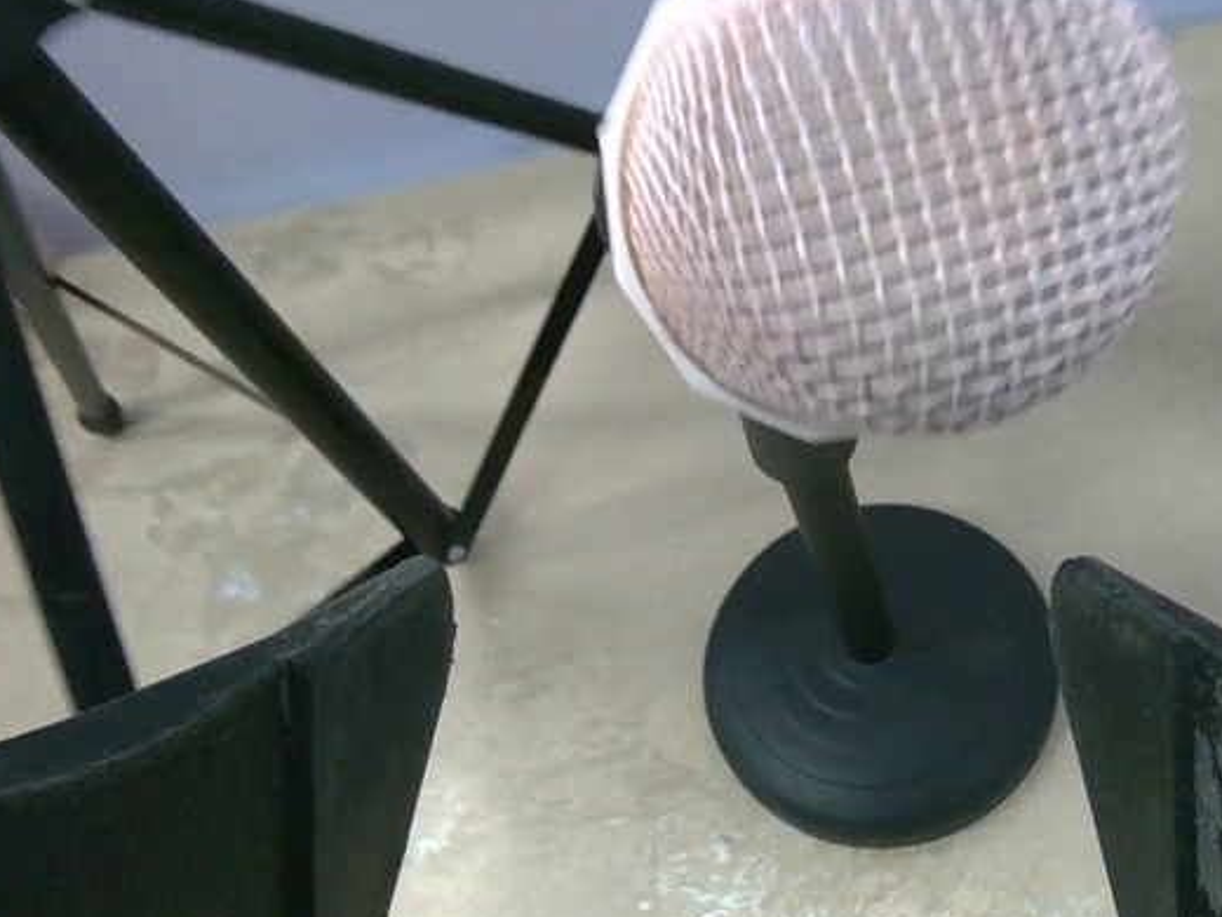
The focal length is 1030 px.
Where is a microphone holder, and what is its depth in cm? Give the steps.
Location: (877, 675)
Endpoints: (854, 845), (908, 506)
Size in the image = sqrt((908 - 854)^2 + (845 - 506)^2) = 343 px
Real size: about 11.1 cm
Distance from the camera = focal length * real size / size in the image = 1030 * 11.1 / 343 = 33.3 cm
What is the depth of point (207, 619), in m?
0.407
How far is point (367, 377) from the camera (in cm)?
46.5
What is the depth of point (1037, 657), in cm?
30.5
